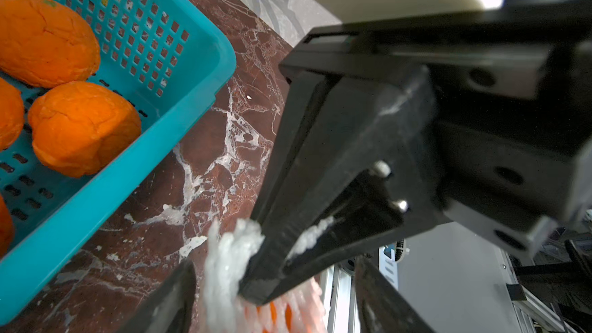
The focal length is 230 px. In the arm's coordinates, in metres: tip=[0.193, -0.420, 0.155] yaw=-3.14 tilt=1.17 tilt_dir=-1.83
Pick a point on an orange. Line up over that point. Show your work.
Orange: at (35, 39)
Where the gripper would land: (274, 270)
Error right in the picture: about -0.152 m
Error up in the picture: about 0.135 m
Picture right, in the arm's axes = (cos(yaw), sin(yaw)) = (cos(-3.14), sin(-3.14)) = (-1.000, -0.002)
Picture up, in the arm's axes = (-sin(yaw), cos(yaw)) = (0.002, -1.000)
Move = error right * picture right + error up * picture up = -0.152 * (-1.000, -0.002) + 0.135 * (0.002, -1.000) = (0.152, -0.135) m
Target = tip + move = (0.193, -0.420) + (0.152, -0.135) = (0.345, -0.555) m
Length of the move = sqrt(0.152^2 + (-0.135)^2) = 0.203 m
Lined up before moving (within 0.02 m)? 0.203 >= 0.02, so no
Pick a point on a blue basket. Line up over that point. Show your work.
Blue basket: at (168, 56)
Where the gripper would land: (274, 270)
Error right in the picture: about -0.072 m
Error up in the picture: about 0.171 m
Picture right, in the arm's axes = (cos(yaw), sin(yaw)) = (cos(-3.14), sin(-3.14)) = (-1.000, -0.002)
Picture up, in the arm's axes = (-sin(yaw), cos(yaw)) = (0.002, -1.000)
Move = error right * picture right + error up * picture up = -0.072 * (-1.000, -0.002) + 0.171 * (0.002, -1.000) = (0.072, -0.171) m
Target = tip + move = (0.193, -0.420) + (0.072, -0.171) = (0.265, -0.591) m
Length of the move = sqrt(0.072^2 + (-0.171)^2) = 0.186 m
Lined up before moving (within 0.02 m)? 0.186 >= 0.02, so no
